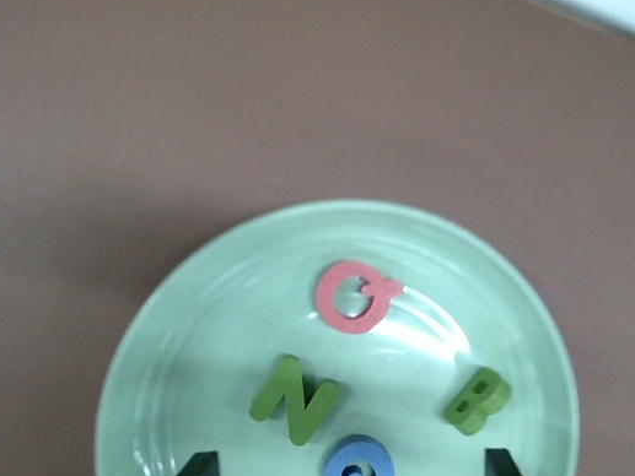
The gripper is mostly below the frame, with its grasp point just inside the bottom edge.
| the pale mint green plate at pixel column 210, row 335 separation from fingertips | 3 inches |
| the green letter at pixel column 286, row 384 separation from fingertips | 2 inches |
